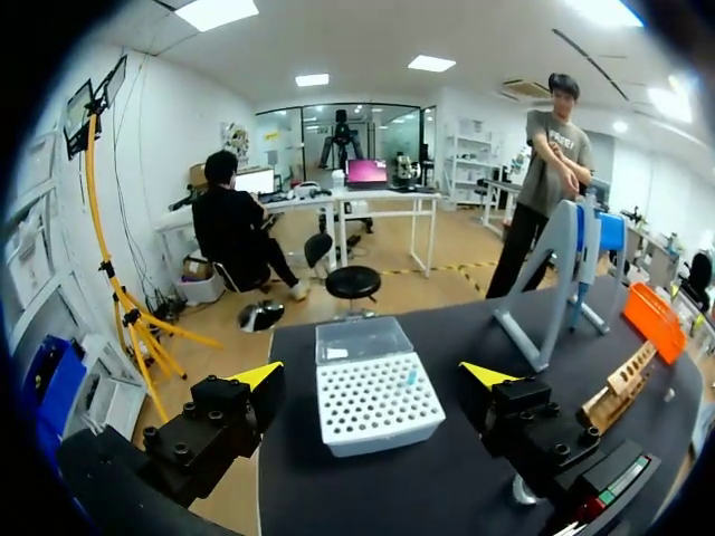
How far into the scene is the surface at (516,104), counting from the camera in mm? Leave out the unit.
3157
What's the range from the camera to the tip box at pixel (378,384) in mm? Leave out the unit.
252
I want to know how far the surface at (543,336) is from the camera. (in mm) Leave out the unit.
380
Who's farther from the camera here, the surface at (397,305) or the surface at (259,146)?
surface at (259,146)
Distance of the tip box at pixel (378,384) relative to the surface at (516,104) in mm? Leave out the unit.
5608
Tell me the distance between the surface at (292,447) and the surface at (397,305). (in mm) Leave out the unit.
1546
